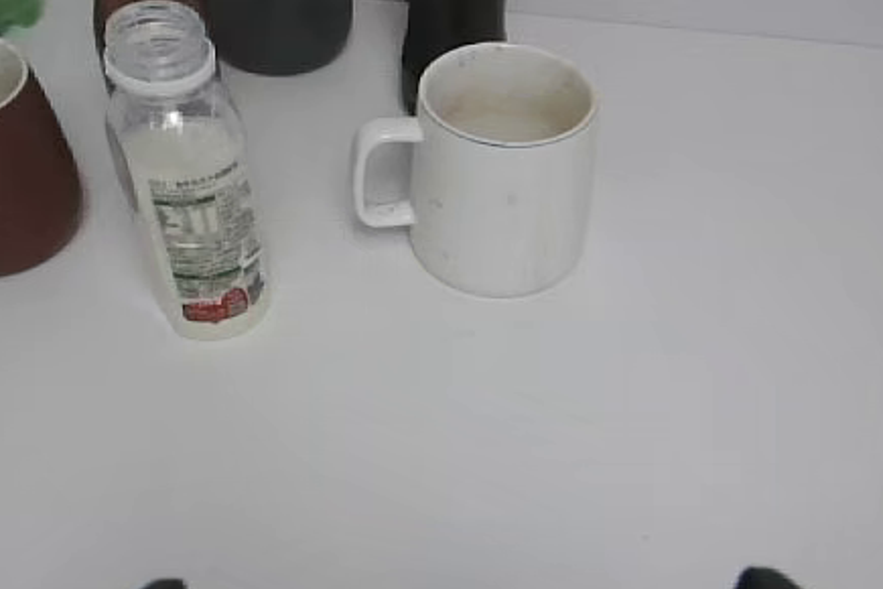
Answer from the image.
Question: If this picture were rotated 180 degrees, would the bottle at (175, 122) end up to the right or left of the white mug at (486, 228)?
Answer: Right

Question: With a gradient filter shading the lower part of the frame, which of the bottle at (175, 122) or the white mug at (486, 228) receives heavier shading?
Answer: The white mug

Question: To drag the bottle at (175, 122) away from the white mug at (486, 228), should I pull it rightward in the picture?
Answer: No

